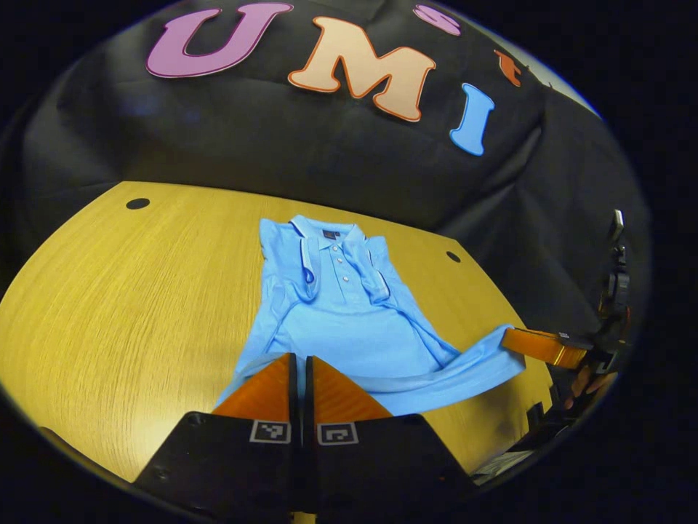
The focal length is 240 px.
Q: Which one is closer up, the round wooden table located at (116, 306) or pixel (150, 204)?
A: the round wooden table located at (116, 306)
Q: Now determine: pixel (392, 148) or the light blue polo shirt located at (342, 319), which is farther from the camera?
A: pixel (392, 148)
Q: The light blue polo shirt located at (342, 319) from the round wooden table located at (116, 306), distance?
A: 0.279 metres
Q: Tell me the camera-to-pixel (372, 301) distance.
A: 0.329 metres
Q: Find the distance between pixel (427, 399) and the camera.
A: 0.203 metres
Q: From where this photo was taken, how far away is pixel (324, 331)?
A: 0.260 metres
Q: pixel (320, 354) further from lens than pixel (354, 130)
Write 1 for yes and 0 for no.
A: 0
